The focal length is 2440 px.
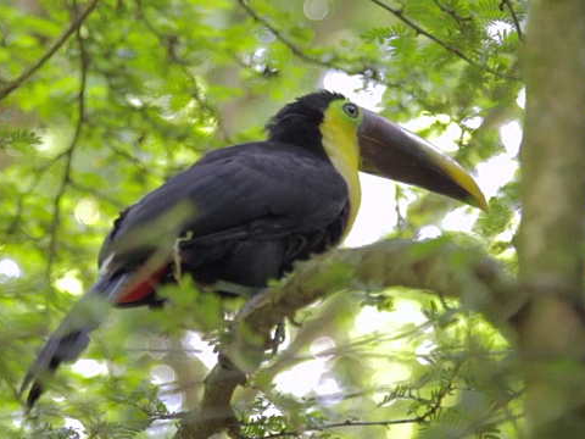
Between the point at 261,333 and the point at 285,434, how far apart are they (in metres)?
0.28

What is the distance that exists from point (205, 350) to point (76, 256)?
5259mm

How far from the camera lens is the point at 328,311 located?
23.6ft

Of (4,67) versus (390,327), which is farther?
(4,67)

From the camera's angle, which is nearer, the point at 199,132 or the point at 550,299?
the point at 550,299

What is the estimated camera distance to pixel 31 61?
1131cm

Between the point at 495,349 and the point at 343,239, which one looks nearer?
the point at 495,349

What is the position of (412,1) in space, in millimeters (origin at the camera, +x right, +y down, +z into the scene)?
(422, -765, 8607)

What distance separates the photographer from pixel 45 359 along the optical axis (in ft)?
22.0

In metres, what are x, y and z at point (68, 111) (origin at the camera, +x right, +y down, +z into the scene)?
(-1.01, -0.49, 10.99)

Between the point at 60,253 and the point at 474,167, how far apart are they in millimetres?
1846

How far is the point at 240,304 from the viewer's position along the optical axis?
7.64 meters

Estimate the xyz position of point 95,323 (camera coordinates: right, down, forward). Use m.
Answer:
(-0.51, 0.27, 6.31)

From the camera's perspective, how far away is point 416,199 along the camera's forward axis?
11922 mm

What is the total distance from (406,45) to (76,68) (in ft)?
8.39

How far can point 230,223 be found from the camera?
341 inches

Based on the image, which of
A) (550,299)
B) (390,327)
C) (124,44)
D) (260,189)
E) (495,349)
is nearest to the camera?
(550,299)

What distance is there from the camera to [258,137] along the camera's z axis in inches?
468

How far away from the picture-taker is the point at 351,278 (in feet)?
17.7

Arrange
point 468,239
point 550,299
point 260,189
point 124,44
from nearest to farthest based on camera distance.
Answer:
point 550,299 < point 468,239 < point 260,189 < point 124,44

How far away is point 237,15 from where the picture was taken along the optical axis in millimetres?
12490

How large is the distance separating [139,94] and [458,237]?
4.75m

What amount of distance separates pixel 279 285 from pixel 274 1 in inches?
257
